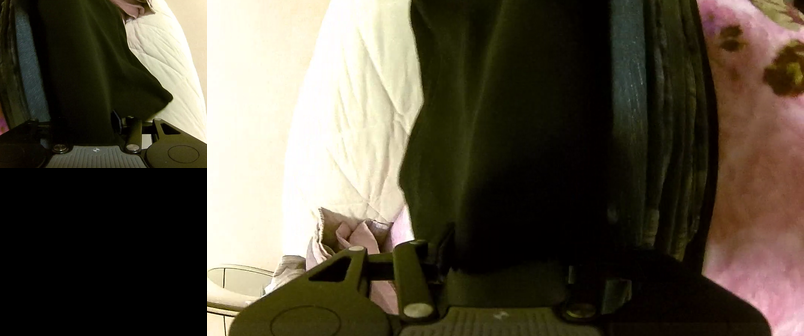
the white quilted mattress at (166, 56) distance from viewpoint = 29 cm.
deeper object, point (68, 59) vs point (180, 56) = Point (180, 56).
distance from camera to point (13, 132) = 6 cm.
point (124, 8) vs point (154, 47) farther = Point (124, 8).
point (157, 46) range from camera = 33 cm.
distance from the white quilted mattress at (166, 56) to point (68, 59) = 29 cm.
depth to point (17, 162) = 4 cm.
